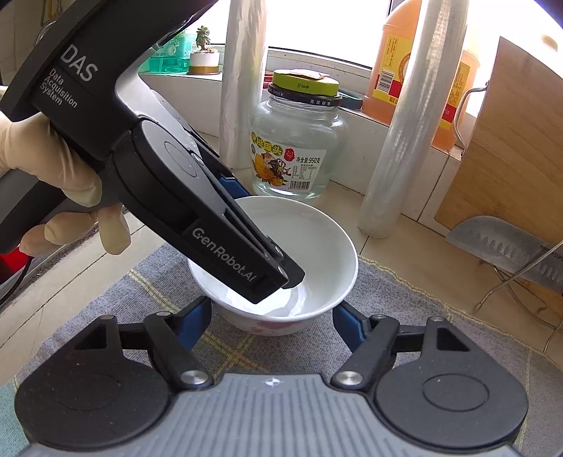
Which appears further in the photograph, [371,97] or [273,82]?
[371,97]

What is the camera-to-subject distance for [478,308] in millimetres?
218

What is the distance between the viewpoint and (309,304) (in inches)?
6.72

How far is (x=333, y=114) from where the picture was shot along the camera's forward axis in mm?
253

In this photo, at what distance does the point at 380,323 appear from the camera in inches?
3.60

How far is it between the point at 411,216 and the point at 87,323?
0.393 meters

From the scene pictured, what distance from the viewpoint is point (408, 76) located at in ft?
0.600

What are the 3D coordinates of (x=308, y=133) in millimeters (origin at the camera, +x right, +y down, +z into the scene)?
(36, -109, 247)

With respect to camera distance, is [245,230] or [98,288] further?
[98,288]

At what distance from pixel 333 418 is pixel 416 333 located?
6.2 centimetres

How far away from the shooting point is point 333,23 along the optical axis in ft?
1.153

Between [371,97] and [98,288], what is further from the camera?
[371,97]

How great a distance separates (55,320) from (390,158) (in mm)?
349

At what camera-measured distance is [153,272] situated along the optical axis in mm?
210

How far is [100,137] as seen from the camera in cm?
6.8

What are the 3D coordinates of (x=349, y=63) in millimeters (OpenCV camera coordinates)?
(136, -313, 369)

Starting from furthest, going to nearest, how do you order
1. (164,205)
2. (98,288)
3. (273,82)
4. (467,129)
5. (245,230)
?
1. (467,129)
2. (273,82)
3. (98,288)
4. (245,230)
5. (164,205)

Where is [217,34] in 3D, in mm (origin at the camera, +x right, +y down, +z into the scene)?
(-118, -451, 431)

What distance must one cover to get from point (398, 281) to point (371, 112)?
8.65 inches

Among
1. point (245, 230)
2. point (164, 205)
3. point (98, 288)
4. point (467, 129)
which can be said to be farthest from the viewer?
point (467, 129)

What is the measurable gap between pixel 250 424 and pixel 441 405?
0.039 m

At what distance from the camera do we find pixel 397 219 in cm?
27.7

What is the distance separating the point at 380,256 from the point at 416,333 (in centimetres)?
19.3
